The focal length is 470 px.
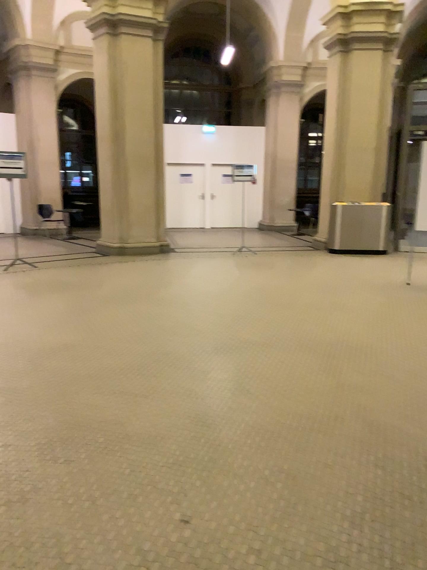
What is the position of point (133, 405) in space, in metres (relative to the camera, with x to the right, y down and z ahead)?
(-0.49, 0.78, 2.92)

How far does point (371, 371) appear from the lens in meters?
3.51

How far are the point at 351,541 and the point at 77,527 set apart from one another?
108cm

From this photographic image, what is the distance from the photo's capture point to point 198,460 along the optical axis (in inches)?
92.4

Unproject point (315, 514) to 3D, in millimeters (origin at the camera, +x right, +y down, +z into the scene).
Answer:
(432, 985, 1972)

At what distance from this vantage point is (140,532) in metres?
1.87

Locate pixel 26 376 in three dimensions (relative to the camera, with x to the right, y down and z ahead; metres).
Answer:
(-1.32, 0.69, 3.34)

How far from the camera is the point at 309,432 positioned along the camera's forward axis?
8.66 ft

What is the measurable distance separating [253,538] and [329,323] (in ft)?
10.2

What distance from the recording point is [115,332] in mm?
4336

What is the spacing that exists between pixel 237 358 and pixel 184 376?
54 centimetres

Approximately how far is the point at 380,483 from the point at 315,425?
22.5 inches

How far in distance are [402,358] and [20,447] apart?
2867 millimetres

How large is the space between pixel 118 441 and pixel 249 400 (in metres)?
0.90

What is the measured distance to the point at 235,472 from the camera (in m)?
2.26

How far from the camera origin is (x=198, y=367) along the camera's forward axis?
3559mm

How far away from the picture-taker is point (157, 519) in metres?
1.93

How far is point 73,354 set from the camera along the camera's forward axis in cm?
378
